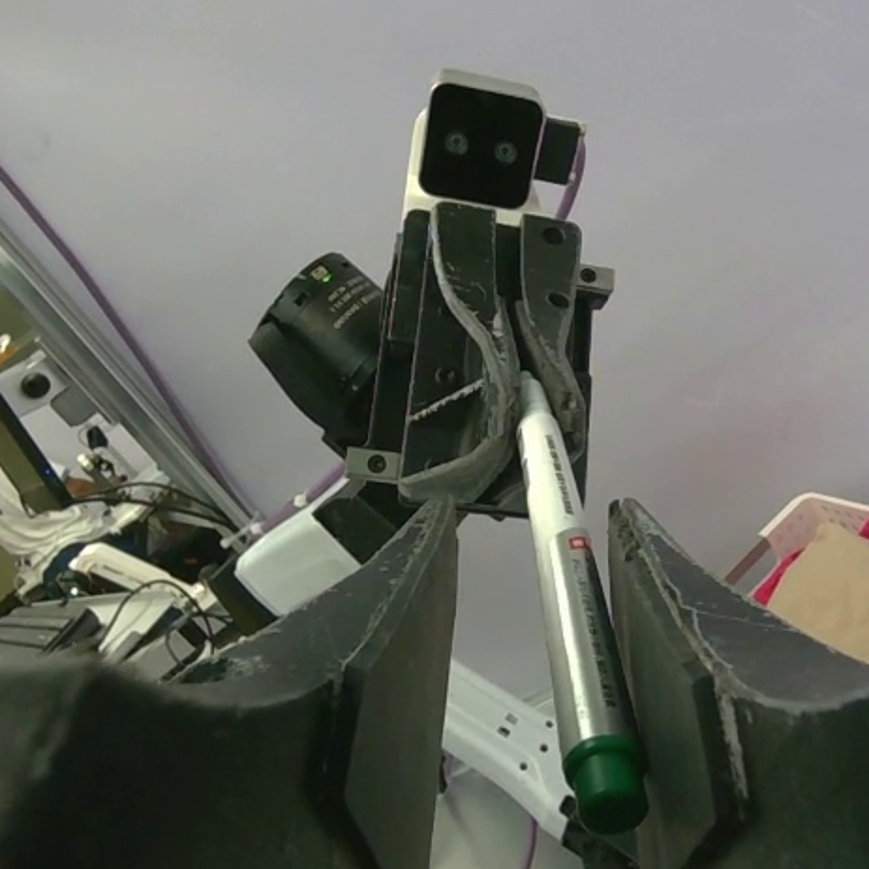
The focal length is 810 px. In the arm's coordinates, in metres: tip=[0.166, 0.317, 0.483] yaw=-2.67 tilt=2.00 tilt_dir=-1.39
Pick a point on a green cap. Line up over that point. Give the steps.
Green cap: pixel (601, 764)
Spot straight below the gripper: (547, 535)
Offset right in the picture: about 0.001 m
Offset up in the picture: about -0.050 m
Picture right, in the arm's axes = (cos(yaw), sin(yaw)) = (cos(-2.67), sin(-2.67)) = (-0.891, -0.454)
Picture up, in the arm's axes = (-sin(yaw), cos(yaw)) = (0.454, -0.891)
Move = offset right * picture right + offset up * picture up = 0.001 * (-0.891, -0.454) + (-0.050) * (0.454, -0.891) = (-0.024, 0.044) m
Target = tip + move = (0.166, 0.317) + (-0.024, 0.044) = (0.142, 0.361) m
Distance to move = sqrt((-0.024)^2 + 0.044^2) = 0.050 m
Lined up already (within 0.02 m)? 0.050 >= 0.02, so no
